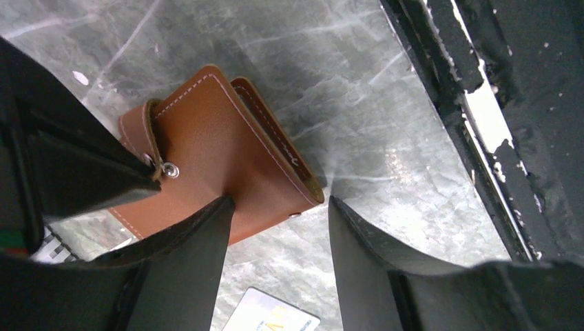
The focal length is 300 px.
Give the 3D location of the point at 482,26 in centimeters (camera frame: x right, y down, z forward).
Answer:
(7.1, -5.2, 10.8)

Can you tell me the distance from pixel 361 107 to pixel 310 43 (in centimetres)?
3.4

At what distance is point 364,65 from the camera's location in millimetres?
122

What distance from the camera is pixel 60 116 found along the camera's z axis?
87mm

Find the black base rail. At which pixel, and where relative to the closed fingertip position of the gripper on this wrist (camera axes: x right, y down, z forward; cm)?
[482,124], offset (8.7, -3.6, -2.5)

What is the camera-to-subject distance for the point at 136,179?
12.0 centimetres

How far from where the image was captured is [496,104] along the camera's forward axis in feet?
0.393

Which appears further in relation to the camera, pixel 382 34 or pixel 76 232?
pixel 76 232

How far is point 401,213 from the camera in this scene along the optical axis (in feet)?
0.497

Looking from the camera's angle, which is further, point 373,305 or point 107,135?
point 107,135

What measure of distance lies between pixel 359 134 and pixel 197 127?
73 millimetres

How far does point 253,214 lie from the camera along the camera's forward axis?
0.152 meters

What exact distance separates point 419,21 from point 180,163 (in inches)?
4.67

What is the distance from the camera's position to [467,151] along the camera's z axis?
0.431ft

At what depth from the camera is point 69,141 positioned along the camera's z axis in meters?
0.090

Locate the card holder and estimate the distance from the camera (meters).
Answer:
(220,165), 0.140 meters

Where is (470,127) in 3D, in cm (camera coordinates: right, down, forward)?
(7.7, -1.7, 12.6)
